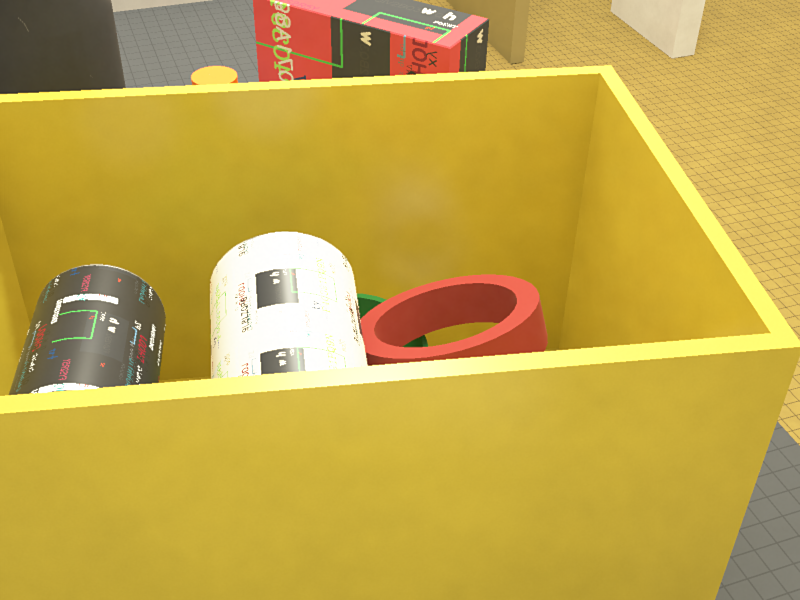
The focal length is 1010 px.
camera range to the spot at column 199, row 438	39.6 centimetres
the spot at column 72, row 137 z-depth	58.2 centimetres
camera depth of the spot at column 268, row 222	63.6 centimetres
